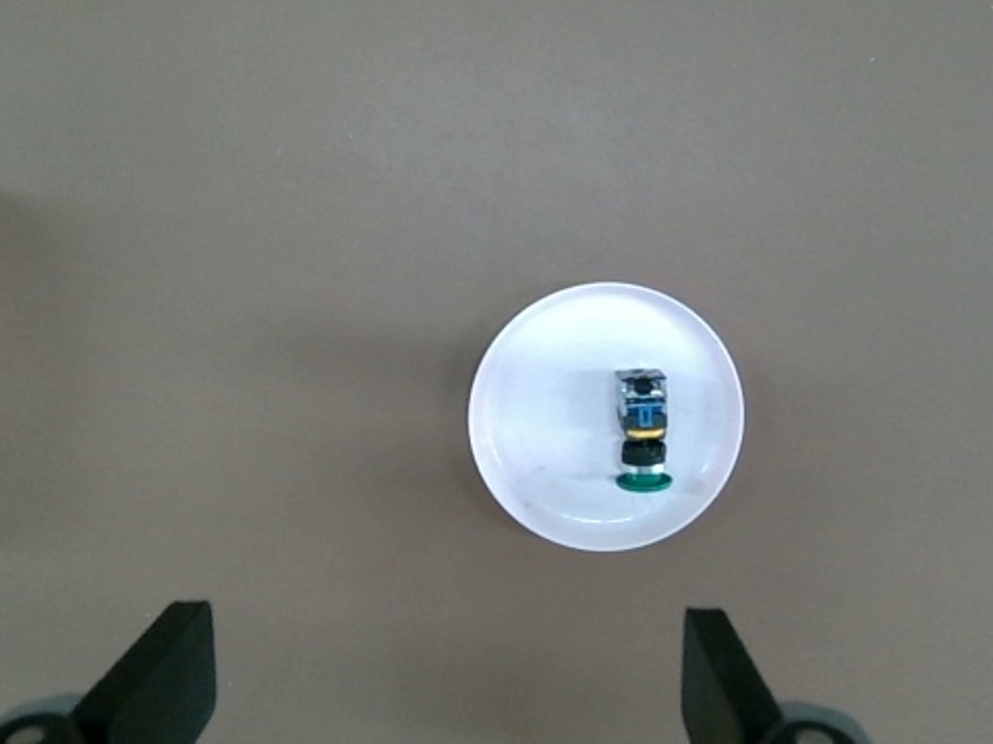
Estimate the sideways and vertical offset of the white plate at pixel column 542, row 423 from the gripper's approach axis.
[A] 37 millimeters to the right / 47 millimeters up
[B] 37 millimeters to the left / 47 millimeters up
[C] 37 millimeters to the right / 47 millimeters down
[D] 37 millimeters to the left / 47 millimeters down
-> [C]
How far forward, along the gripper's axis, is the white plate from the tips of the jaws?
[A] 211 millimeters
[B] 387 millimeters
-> [B]
